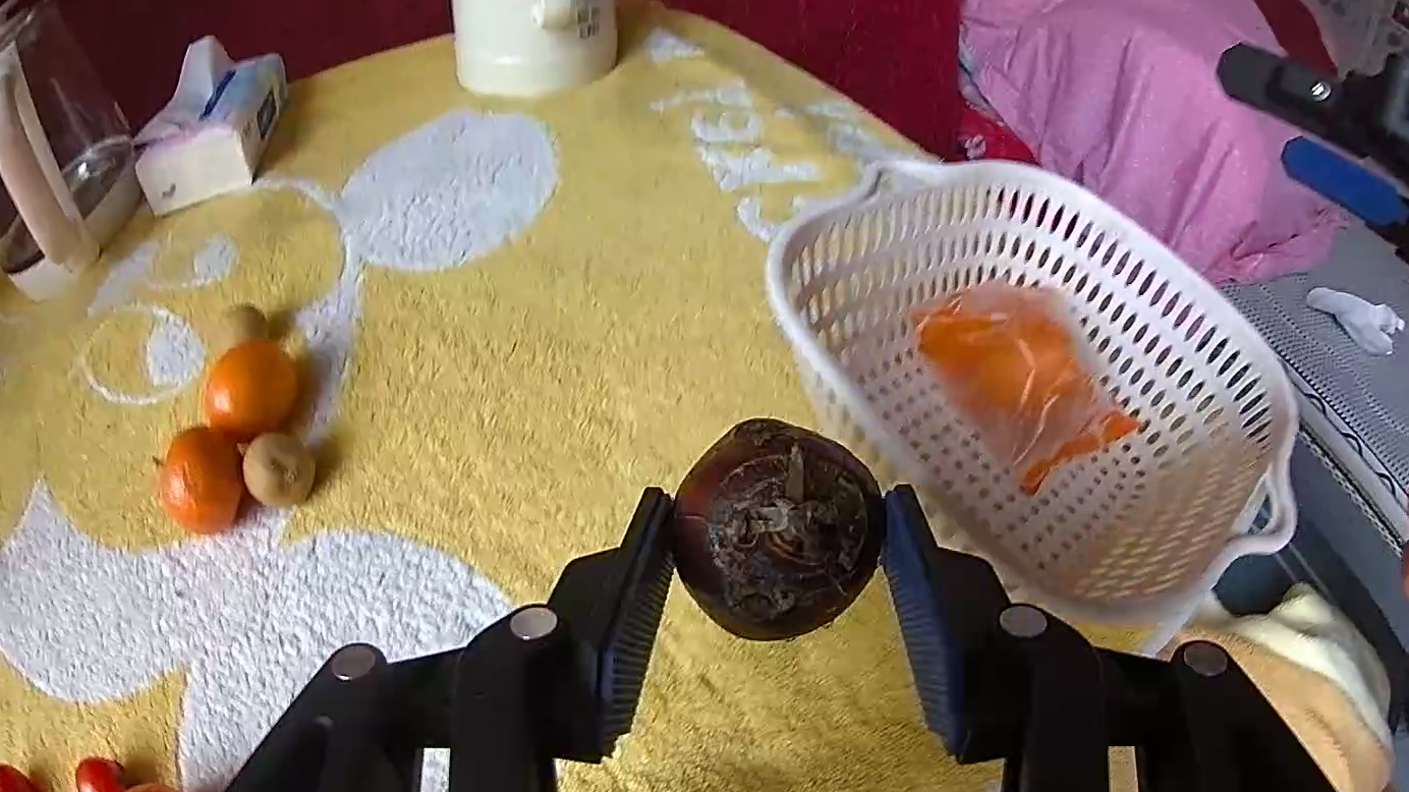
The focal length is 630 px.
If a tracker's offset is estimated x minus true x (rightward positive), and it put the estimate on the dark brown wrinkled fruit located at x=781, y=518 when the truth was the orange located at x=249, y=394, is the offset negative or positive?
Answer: Positive.
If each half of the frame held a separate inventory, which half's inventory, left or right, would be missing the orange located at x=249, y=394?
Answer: Right.
